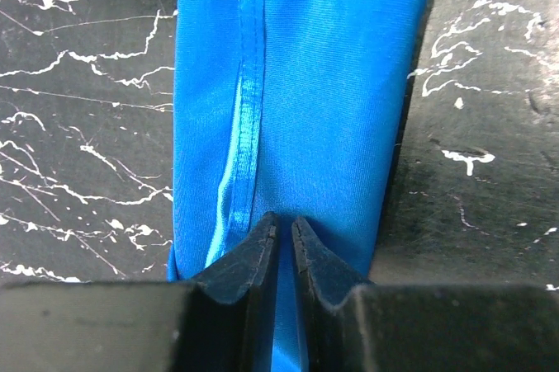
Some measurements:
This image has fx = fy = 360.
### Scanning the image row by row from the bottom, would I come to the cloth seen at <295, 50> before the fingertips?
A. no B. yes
A. no

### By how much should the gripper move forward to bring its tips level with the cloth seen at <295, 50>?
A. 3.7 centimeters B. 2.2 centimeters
A. 3.7 centimeters

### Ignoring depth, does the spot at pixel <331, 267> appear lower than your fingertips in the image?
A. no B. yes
B. yes

